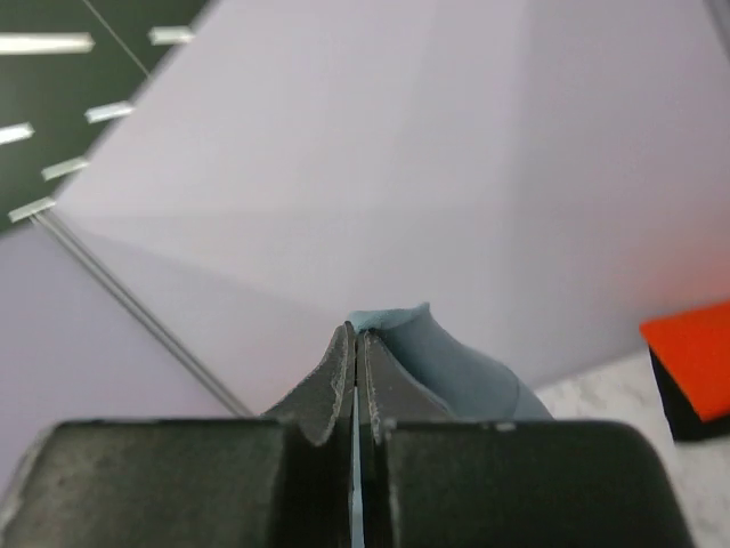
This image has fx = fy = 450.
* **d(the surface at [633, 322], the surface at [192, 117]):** 881 millimetres.
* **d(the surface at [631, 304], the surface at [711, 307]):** 115 millimetres.
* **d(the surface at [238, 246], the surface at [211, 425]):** 912 millimetres.
